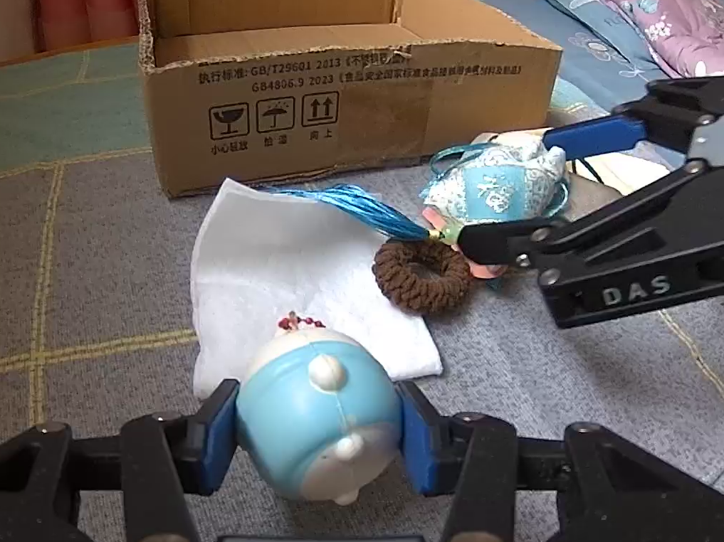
[request] will need to grip the round blue plush toy near (x=316, y=406), how wide is it
[reply] Around 4.2 cm, I'd say.
[request] depth of the cardboard box near (x=284, y=72)
[reply] Somewhere near 25.1 cm.
[request] What is the true 3D distance from the round blue plush toy near (x=316, y=406) to the cardboard box near (x=284, y=72)?
[reply] Just about 18.5 cm.
